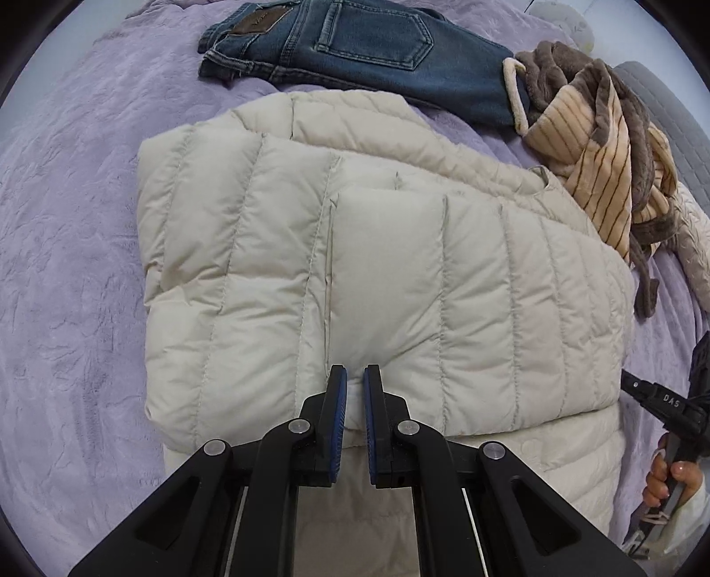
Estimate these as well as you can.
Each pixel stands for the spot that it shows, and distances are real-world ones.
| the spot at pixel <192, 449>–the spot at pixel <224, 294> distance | 3 inches. |
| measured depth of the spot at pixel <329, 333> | 5 inches. |
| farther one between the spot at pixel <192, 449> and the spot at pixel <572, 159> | The spot at pixel <572, 159>. |
